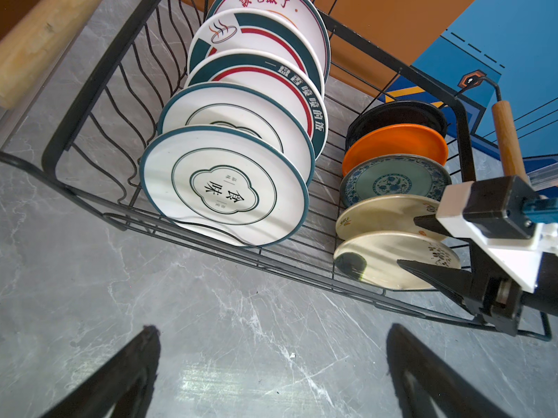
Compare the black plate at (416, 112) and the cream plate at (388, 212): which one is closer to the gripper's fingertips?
the cream plate

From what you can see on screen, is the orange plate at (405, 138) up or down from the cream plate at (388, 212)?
up

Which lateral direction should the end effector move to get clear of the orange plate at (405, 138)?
left

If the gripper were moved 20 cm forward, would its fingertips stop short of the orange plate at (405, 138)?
yes

